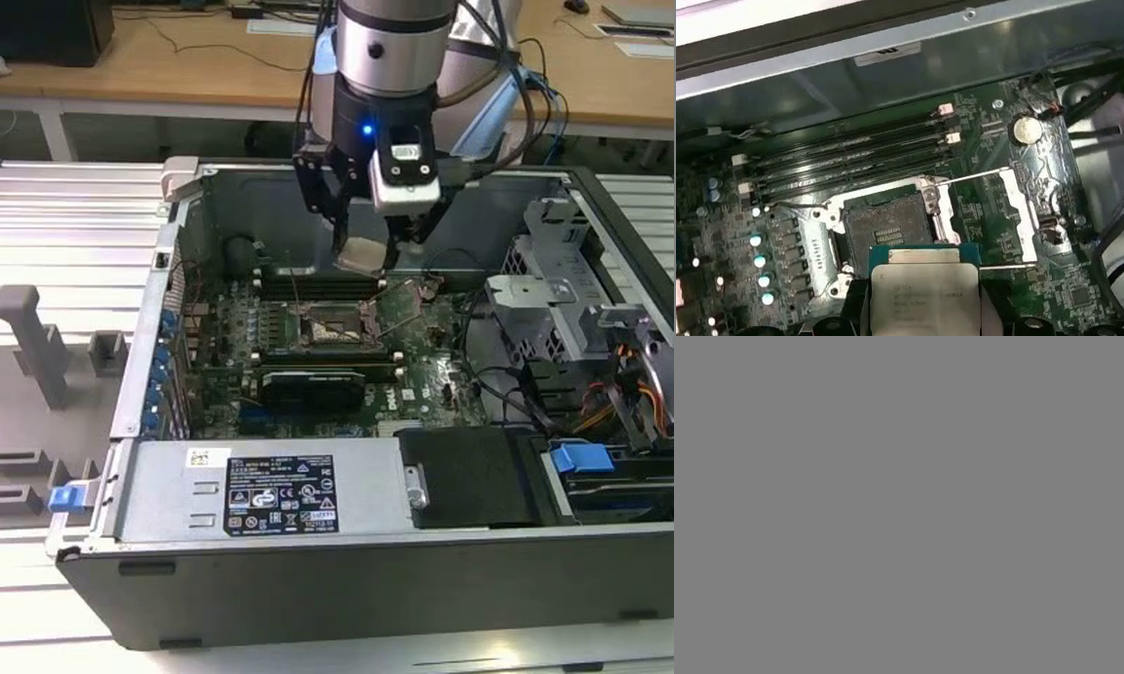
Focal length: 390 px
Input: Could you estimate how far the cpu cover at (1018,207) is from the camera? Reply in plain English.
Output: Depth: 277 millimetres.
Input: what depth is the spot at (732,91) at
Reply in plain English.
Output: The camera is 138 millimetres from the spot at (732,91).
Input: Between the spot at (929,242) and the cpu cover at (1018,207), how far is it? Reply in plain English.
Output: About 69 millimetres apart.
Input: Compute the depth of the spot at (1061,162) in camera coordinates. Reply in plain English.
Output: Approximately 277 millimetres.
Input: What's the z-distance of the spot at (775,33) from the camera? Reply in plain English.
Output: Around 132 millimetres.
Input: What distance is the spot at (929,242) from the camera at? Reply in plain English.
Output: Roughly 272 millimetres from the viewpoint.
